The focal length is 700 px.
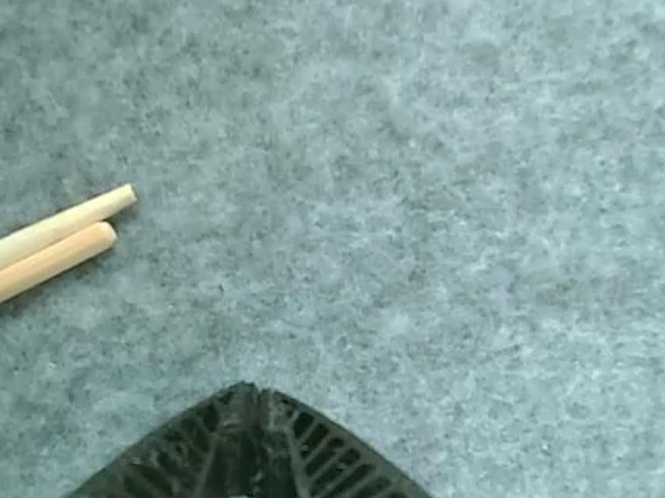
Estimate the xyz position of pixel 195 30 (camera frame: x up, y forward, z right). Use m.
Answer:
(0.047, 0.151, -0.029)

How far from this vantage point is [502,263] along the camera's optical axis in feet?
0.470

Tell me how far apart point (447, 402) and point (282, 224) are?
0.159 ft

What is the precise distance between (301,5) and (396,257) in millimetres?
59

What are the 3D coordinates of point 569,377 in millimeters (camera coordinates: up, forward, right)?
(-25, 139, 46)

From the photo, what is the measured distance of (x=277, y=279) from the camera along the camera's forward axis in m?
0.141

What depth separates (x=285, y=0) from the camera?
15.3 centimetres

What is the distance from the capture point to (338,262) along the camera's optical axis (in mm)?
143

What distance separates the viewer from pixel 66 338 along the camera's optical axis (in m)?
0.138

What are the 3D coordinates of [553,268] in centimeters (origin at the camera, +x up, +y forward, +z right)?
(-0.4, 14.3, 4.4)

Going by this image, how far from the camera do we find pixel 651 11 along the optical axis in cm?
15.5

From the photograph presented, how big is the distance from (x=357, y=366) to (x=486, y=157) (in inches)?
2.00

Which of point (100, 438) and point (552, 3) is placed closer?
point (100, 438)

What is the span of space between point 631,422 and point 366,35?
9.5cm

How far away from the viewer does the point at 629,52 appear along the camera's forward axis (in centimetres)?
15.3

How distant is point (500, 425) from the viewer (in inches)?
5.40

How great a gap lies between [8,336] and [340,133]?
0.259 ft

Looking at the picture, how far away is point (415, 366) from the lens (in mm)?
139

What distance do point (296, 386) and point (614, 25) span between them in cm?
10.2
